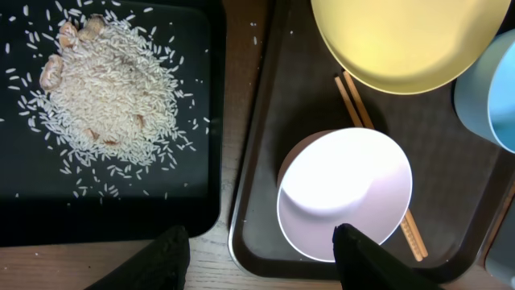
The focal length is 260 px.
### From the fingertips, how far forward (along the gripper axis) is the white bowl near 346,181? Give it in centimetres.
14.8

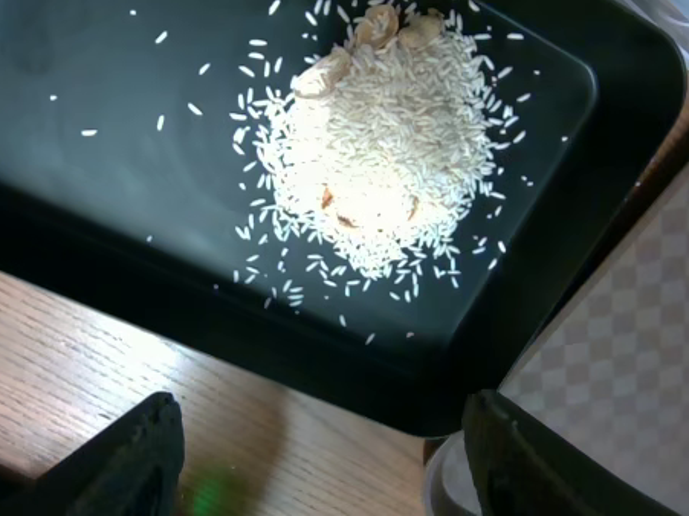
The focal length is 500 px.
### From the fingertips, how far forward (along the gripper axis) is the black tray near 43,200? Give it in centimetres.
13.6

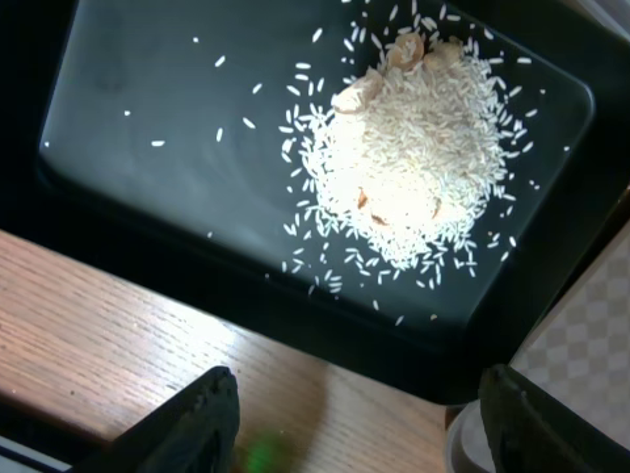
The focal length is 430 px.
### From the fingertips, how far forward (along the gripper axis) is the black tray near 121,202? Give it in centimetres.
13.6

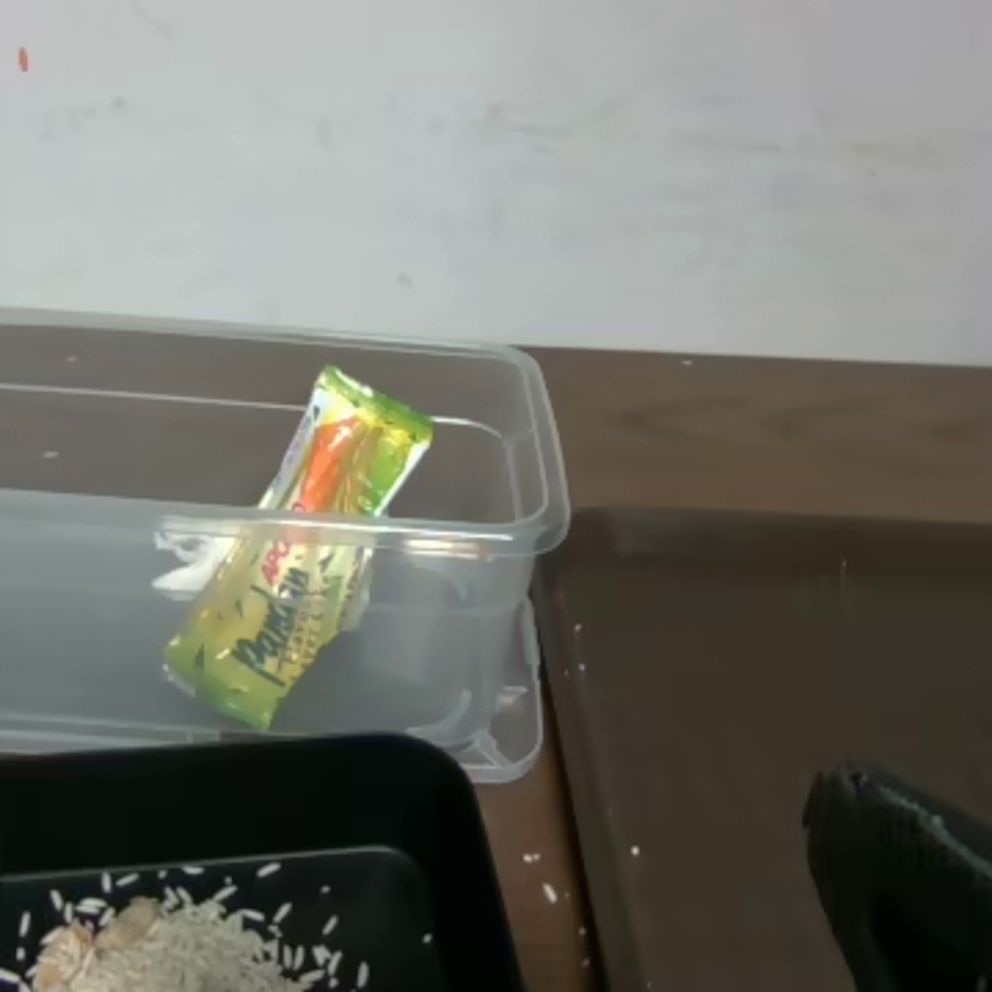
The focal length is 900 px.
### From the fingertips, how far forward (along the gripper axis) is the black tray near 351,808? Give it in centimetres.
13.2

